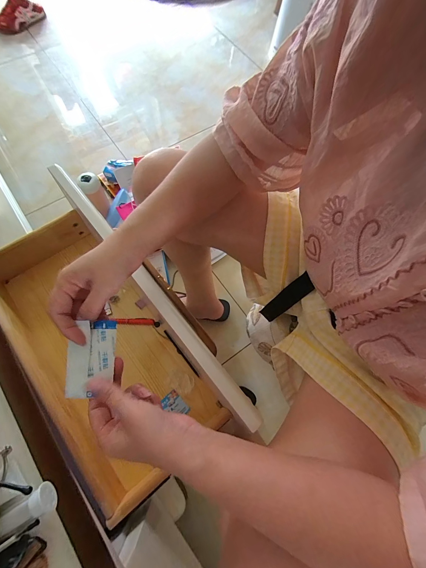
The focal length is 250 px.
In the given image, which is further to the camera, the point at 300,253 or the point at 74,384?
the point at 300,253

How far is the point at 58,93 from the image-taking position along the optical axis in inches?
37.98

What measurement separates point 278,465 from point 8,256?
0.58m

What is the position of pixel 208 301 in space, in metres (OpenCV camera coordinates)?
(-0.014, 0.047, 0.651)

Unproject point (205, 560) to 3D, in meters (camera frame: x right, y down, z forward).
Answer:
(-0.015, 0.506, 0.430)

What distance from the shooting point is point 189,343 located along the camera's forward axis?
389mm

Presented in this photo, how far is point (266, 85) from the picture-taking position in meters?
0.27

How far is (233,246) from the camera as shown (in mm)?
436

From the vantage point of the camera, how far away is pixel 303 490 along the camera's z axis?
0.650ft

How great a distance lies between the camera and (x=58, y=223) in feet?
1.73

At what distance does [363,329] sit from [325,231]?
116 millimetres

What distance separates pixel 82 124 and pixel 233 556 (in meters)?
1.21

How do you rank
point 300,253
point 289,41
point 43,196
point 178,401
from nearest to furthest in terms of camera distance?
point 289,41, point 300,253, point 178,401, point 43,196

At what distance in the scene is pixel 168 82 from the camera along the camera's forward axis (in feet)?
3.94

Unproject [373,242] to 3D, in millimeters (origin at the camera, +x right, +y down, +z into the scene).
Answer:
(144, -36, 233)

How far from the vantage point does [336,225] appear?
0.28 metres

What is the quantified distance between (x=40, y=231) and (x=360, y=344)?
1.937ft

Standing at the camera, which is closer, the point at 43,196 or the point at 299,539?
the point at 299,539

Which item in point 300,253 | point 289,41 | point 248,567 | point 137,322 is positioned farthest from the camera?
point 137,322

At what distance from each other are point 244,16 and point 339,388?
175.6cm

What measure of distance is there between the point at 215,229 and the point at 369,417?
0.32m

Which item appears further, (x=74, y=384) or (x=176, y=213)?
(x=176, y=213)

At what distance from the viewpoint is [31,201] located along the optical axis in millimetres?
788
